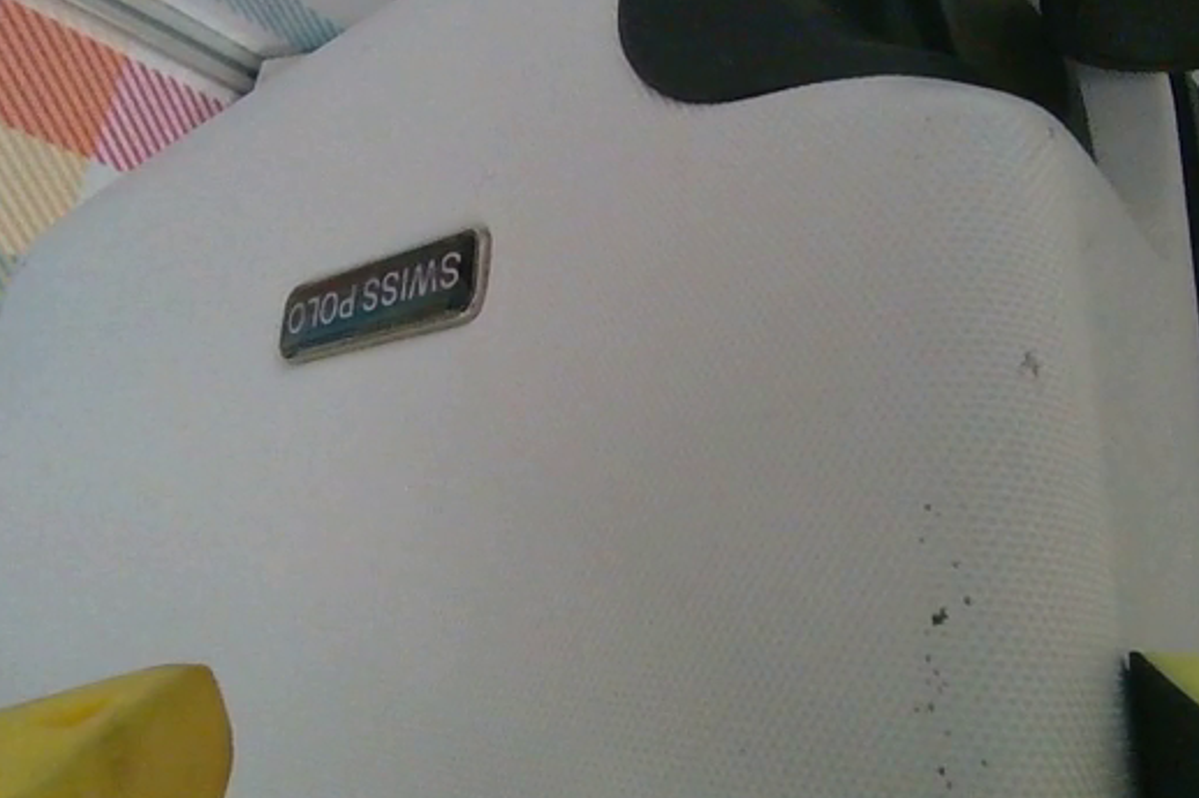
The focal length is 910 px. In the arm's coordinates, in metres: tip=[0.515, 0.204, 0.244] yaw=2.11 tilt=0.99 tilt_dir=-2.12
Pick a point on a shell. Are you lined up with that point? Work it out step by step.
Shell: at (612, 551)
Where the gripper would land, going straight down: (717, 712)
Error right in the picture ~ -0.014 m
Error up in the picture ~ 0.019 m
Picture right, in the arm's axes = (cos(yaw), sin(yaw)) = (cos(2.11), sin(2.11)) = (-0.513, 0.858)
Picture up, in the arm's axes = (-sin(yaw), cos(yaw)) = (-0.858, -0.513)
Move = error right * picture right + error up * picture up = -0.014 * (-0.513, 0.858) + 0.019 * (-0.858, -0.513) = (-0.009, -0.022) m
Goal = tip + move = (0.515, 0.204) + (-0.009, -0.022) = (0.506, 0.182) m
Distance to move = sqrt((-0.009)**2 + (-0.022)**2) = 0.024 m
Lined up (within 0.02 m)? 0.024 >= 0.02, so no
